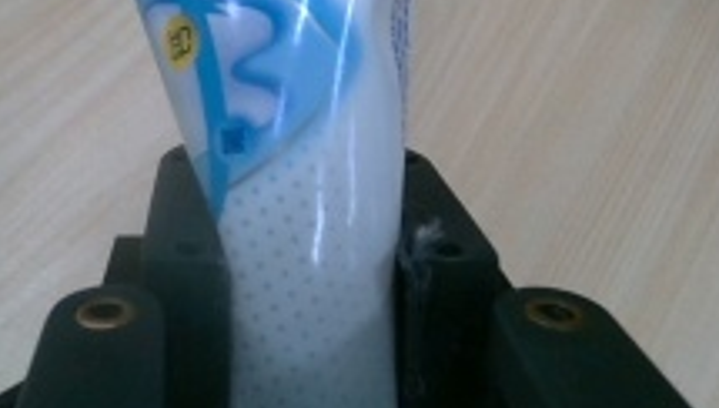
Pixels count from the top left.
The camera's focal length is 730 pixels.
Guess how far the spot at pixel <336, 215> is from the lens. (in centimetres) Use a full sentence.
The picture puts the spot at pixel <336, 215> at a depth of 8.2 centimetres.
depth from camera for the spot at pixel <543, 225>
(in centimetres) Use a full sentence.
The spot at pixel <543, 225> sits 22.6 centimetres from the camera.
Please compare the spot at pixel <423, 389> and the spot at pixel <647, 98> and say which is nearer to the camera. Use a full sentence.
For the spot at pixel <423, 389> versus the spot at pixel <647, 98>, closer to the camera is the spot at pixel <423, 389>.
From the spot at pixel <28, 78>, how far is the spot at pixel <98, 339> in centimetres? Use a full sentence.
Going straight from the spot at pixel <28, 78> to the spot at pixel <98, 339> covers 14.5 centimetres.
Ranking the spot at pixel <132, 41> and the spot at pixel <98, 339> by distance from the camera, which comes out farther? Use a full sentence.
Between the spot at pixel <132, 41> and the spot at pixel <98, 339>, the more distant from the lens is the spot at pixel <132, 41>.
